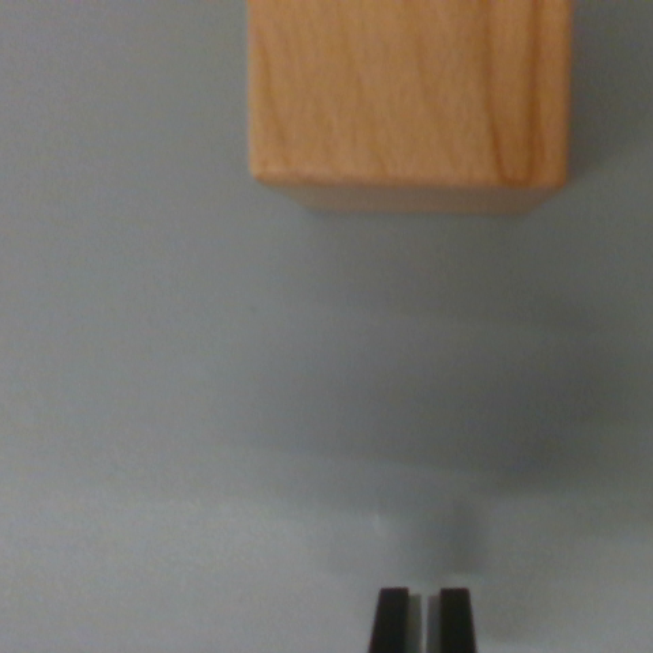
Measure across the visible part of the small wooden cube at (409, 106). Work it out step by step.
Actual size ≈ 4.3 cm
Edge pixels: (249, 106), (566, 106)
Size in pixels = 566 - 249 = 317 px
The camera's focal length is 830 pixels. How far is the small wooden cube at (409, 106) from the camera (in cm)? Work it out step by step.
Distance = focal length · actual size / size in pixels = 830 · 4.3 / 317 = 11.3 cm
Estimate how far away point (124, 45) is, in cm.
15.4
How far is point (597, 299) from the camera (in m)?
0.159
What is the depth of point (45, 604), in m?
0.164
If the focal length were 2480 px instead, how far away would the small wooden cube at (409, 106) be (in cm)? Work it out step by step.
Distance = focal length · actual size / size in pixels = 2480 · 4.3 / 317 = 33.6 cm
